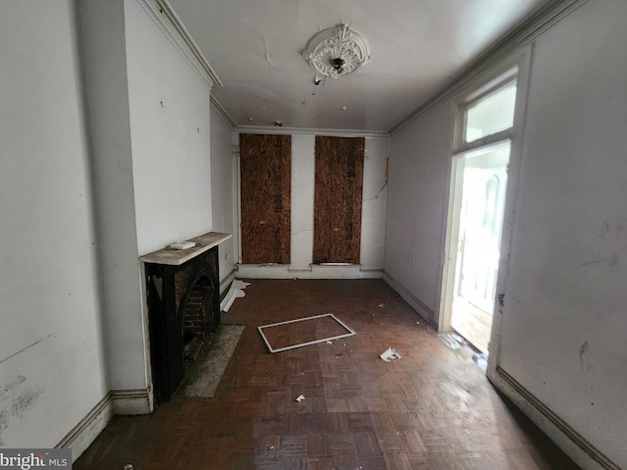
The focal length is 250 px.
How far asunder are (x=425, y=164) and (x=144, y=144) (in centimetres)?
287

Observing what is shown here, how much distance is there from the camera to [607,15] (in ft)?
4.01

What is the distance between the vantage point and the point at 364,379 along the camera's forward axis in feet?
6.30

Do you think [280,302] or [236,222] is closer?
[280,302]

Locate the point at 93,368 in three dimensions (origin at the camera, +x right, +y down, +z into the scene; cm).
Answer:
(-124, 76, 138)

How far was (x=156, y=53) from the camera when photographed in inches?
61.2

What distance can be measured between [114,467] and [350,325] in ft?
6.91

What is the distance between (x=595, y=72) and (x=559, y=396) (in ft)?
5.80

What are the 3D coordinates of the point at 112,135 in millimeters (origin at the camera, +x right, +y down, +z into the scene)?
(-1085, -534, 1328)

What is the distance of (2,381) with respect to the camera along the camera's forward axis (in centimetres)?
94

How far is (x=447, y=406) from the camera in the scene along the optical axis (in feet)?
5.52

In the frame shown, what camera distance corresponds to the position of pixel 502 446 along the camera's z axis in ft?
4.64

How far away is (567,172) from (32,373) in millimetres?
2821

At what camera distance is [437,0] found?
1.44 meters

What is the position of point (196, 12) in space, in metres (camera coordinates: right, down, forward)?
(-0.74, -1.41, 1.56)

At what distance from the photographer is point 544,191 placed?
152 centimetres

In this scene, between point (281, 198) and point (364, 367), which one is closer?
point (364, 367)

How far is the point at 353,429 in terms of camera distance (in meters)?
1.49

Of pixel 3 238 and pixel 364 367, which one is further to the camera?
pixel 364 367

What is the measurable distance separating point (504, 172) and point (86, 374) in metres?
4.70

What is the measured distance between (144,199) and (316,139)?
3.30 meters

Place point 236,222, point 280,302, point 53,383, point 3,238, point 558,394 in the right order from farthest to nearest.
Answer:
point 236,222
point 280,302
point 558,394
point 53,383
point 3,238

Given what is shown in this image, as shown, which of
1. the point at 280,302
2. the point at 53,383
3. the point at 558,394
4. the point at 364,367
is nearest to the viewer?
the point at 53,383
